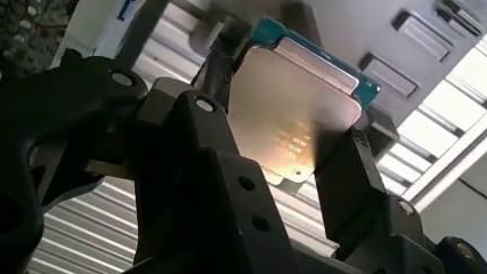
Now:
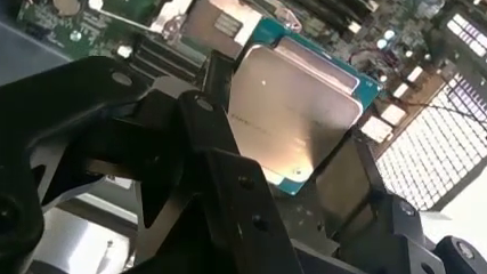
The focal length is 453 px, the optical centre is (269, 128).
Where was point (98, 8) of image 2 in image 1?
out of view
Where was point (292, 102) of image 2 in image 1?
moved
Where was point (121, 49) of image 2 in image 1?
out of view
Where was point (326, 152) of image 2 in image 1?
moved
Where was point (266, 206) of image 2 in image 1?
on the gripper
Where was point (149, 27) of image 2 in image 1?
out of view
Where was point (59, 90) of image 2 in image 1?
on the gripper
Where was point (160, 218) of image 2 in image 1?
on the gripper
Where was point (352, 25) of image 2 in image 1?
out of view
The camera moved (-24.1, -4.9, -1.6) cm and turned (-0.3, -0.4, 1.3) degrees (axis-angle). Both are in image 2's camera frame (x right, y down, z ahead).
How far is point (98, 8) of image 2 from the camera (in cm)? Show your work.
Same point in image 1: out of view, so can't triangulate
Depth by eye ≈ 32.3 cm
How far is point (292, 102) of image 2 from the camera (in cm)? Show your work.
Same point in image 1: it moved, so can't triangulate
Depth by eye ≈ 13.7 cm
